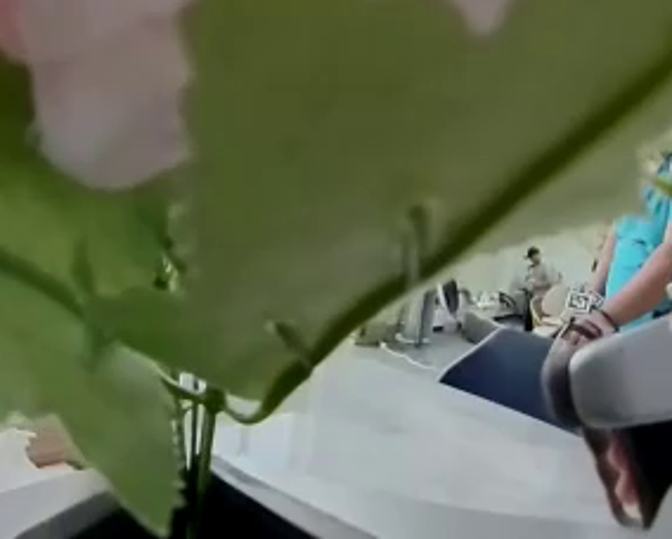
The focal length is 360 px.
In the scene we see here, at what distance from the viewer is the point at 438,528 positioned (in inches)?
14.44

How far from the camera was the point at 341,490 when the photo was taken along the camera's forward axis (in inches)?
15.86

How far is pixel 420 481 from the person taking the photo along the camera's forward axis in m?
0.461

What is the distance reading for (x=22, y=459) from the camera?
179 mm

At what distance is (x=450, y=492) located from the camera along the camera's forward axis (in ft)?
1.454
